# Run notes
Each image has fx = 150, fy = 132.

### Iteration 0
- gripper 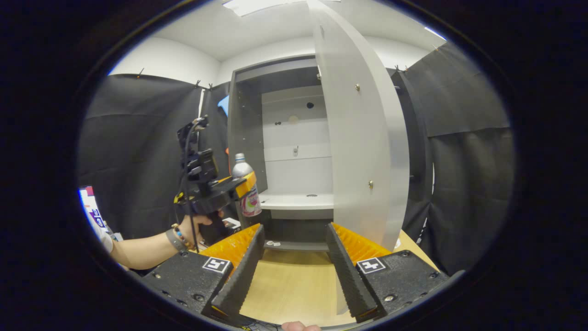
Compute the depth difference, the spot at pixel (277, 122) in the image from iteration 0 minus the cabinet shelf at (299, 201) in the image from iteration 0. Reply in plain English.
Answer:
The distance from the camera to the spot at pixel (277, 122) in the image from iteration 0 exceeds that to the cabinet shelf at (299, 201) in the image from iteration 0 by 22.7cm.

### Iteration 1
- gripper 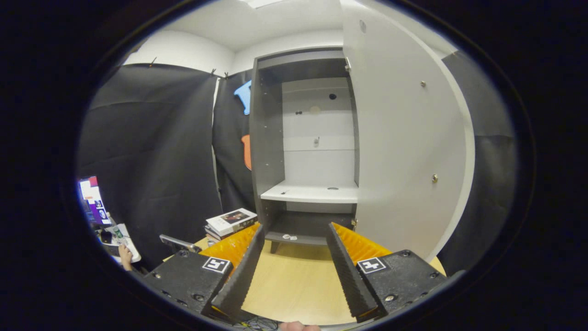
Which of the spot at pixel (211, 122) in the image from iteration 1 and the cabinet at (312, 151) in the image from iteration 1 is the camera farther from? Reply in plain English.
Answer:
As for the spot at pixel (211, 122) in the image from iteration 1 and the cabinet at (312, 151) in the image from iteration 1, the farther away is the spot at pixel (211, 122) in the image from iteration 1.

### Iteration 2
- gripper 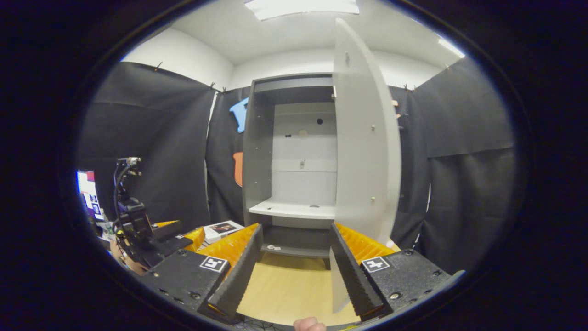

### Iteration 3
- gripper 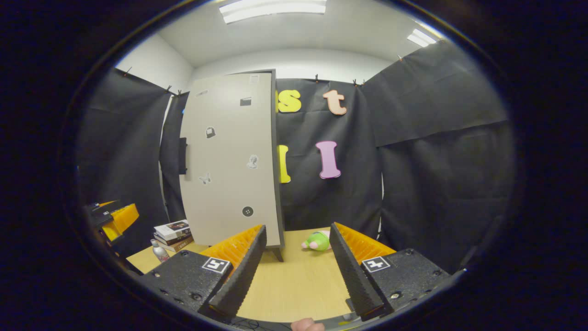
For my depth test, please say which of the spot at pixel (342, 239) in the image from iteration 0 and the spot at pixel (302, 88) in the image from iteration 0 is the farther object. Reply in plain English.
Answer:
Of the two, the spot at pixel (342, 239) in the image from iteration 0 and the spot at pixel (302, 88) in the image from iteration 0, the farther is the spot at pixel (302, 88) in the image from iteration 0.
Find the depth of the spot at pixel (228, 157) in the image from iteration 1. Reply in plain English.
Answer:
Measured from the camera, the spot at pixel (228, 157) in the image from iteration 1 is 106.6cm away.
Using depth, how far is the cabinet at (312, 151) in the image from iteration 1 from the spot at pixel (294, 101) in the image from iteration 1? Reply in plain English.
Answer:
As the crow flies, the cabinet at (312, 151) in the image from iteration 1 to the spot at pixel (294, 101) in the image from iteration 1 is 31.9cm.
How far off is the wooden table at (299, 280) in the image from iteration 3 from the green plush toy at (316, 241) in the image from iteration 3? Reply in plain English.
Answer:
The distance of the green plush toy at (316, 241) in the image from iteration 3 from the wooden table at (299, 280) in the image from iteration 3 is about 23.9cm.
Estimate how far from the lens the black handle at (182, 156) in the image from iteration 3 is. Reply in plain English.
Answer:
Looking through the camera, the black handle at (182, 156) in the image from iteration 3 is about 46.8cm away.
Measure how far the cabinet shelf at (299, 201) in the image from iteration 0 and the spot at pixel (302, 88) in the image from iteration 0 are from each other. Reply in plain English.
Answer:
The actual distance between the cabinet shelf at (299, 201) in the image from iteration 0 and the spot at pixel (302, 88) in the image from iteration 0 is close to 66.4cm.
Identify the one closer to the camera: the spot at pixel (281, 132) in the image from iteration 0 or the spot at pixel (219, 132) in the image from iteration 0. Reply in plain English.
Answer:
Measured from the camera, the closer of the spot at pixel (281, 132) in the image from iteration 0 and the spot at pixel (219, 132) in the image from iteration 0 is the spot at pixel (281, 132) in the image from iteration 0.
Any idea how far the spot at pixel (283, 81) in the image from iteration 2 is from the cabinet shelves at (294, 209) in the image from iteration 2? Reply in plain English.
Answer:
The segment joining the spot at pixel (283, 81) in the image from iteration 2 and the cabinet shelves at (294, 209) in the image from iteration 2 has a length of 64.3cm.
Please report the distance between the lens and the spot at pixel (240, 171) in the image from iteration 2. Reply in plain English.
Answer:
From where the picture was taken, the spot at pixel (240, 171) in the image from iteration 2 is about 106.6cm away.
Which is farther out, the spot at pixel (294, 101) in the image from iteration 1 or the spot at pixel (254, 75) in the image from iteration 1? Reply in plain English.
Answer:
Of the spot at pixel (294, 101) in the image from iteration 1 and the spot at pixel (254, 75) in the image from iteration 1, the more remote from the camera is the spot at pixel (294, 101) in the image from iteration 1.
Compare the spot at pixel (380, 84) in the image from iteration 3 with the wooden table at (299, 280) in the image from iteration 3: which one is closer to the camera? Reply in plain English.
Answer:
Between the spot at pixel (380, 84) in the image from iteration 3 and the wooden table at (299, 280) in the image from iteration 3, the one that comes first in depth is the wooden table at (299, 280) in the image from iteration 3.
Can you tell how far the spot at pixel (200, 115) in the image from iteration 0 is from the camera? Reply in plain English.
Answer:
From where the picture was taken, the spot at pixel (200, 115) in the image from iteration 0 is about 107.1cm away.
